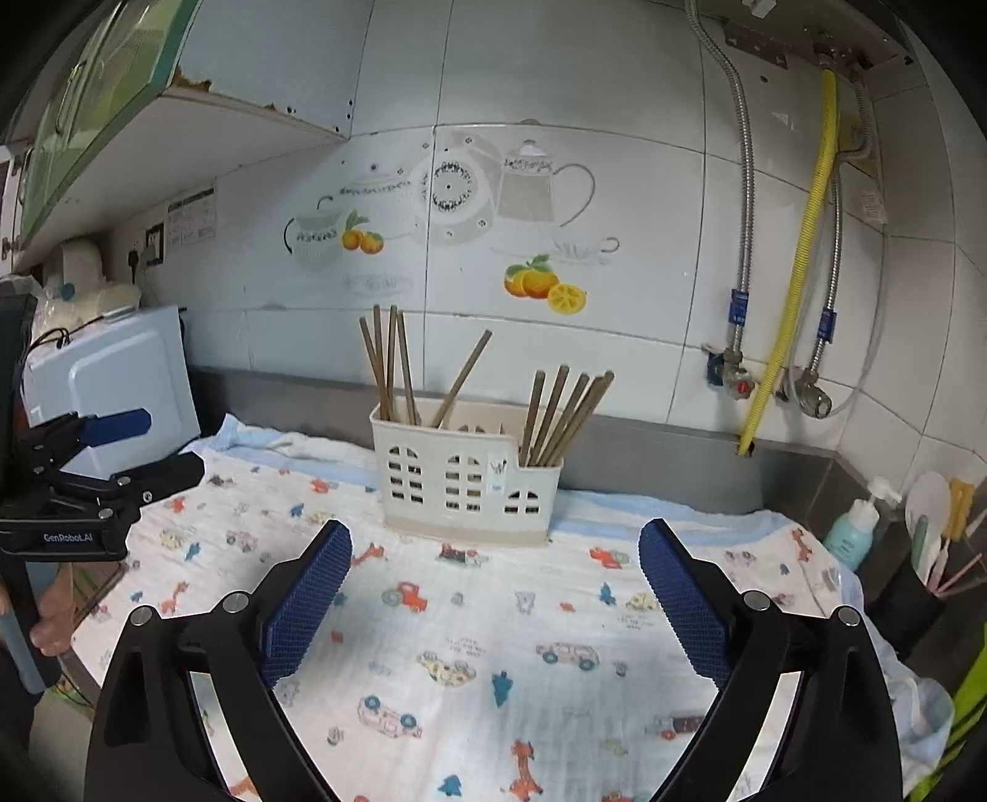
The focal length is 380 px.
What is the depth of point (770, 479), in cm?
44.0
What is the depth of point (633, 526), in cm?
44.5
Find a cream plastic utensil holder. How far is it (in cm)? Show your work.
Location: (457, 485)
Endpoints: (378, 465), (557, 479)
Span in pixels = sqrt((557 - 378)^2 + (479 - 465)^2) = 180 px
Actual span ≈ 18.5 cm
Distance from the camera = focal length * actual span / span in pixels = 380 * 18.5 / 180 = 39.1 cm
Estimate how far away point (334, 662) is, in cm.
25.4
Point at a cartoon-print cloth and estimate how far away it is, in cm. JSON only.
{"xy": [509, 675], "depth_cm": 26.3}
